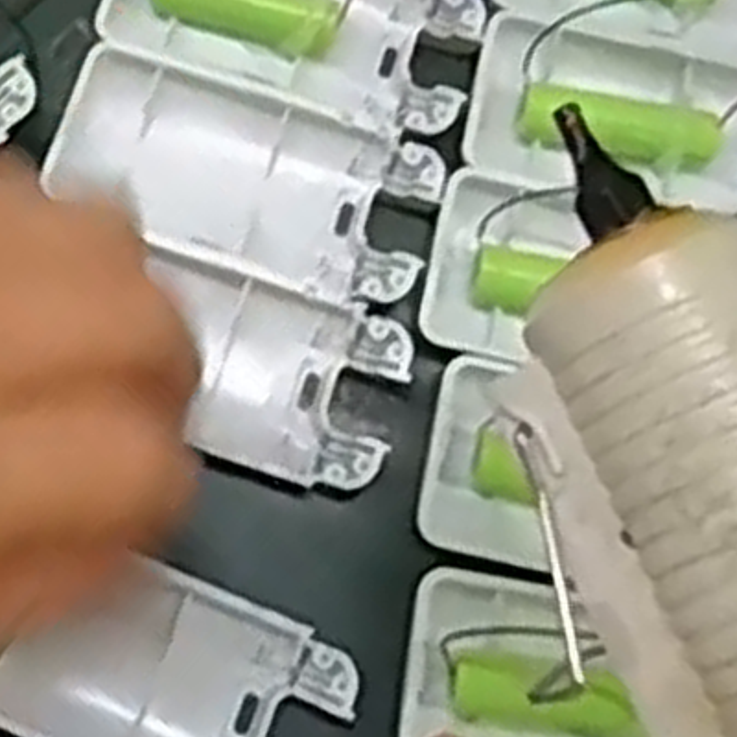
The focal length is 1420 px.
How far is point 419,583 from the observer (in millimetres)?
338

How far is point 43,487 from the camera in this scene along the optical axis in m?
0.244

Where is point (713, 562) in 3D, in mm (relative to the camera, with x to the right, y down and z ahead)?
(49, 27, 216)

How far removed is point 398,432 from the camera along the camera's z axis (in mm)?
356

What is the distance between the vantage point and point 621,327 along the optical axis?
0.219 meters

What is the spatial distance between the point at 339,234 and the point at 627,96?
0.267ft

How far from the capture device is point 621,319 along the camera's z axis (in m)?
0.219

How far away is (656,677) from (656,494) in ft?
0.094

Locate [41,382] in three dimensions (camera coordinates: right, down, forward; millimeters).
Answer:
(-57, 3, 246)

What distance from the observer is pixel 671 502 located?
0.714 ft

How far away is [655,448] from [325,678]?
13.8cm

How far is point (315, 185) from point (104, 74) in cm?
6.2

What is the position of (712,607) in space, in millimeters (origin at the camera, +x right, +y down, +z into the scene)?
(49, 33, 217)

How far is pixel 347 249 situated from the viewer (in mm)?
360

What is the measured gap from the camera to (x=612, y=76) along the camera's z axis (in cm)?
36.8

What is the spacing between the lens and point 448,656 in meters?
0.338
